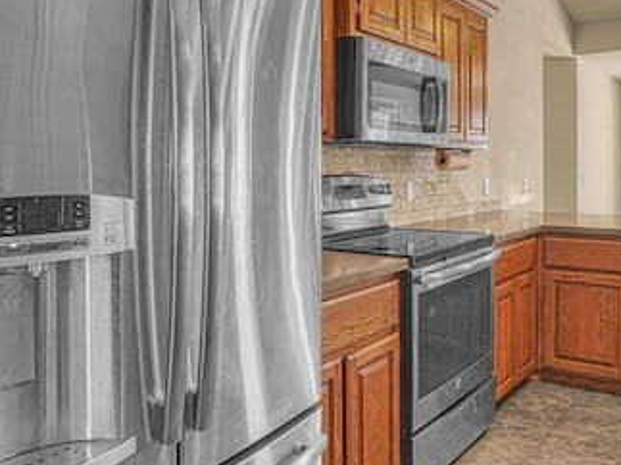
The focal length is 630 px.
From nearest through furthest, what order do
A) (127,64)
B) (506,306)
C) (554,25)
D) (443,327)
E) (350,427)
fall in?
(127,64)
(350,427)
(443,327)
(506,306)
(554,25)

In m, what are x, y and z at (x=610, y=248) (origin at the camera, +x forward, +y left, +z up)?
(3.31, -1.65, -0.09)

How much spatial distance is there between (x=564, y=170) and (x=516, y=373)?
138 inches

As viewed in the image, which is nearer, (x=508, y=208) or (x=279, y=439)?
(x=279, y=439)

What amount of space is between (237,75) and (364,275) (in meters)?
0.95

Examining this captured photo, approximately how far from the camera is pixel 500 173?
4672 millimetres

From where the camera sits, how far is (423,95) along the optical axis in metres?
2.97

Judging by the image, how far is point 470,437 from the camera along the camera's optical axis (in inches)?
109

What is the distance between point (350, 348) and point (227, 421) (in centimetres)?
77

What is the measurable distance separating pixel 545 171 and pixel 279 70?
219 inches

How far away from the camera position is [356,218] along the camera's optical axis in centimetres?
285

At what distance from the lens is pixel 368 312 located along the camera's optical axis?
2.08 metres

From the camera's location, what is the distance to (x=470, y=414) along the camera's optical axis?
2735 millimetres

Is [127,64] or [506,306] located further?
[506,306]

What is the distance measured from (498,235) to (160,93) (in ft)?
7.70

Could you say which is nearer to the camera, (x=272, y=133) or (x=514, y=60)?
(x=272, y=133)

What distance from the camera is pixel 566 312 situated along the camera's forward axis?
3.51 meters

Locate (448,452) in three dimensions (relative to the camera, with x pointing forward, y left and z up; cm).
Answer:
(260, -57, -89)

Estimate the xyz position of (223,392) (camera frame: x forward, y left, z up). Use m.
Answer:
(1.28, 0.16, -0.31)

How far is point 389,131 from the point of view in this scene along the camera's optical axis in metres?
2.72

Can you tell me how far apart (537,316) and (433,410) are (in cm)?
143

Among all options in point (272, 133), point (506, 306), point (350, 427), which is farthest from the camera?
point (506, 306)

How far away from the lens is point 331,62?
2497 mm
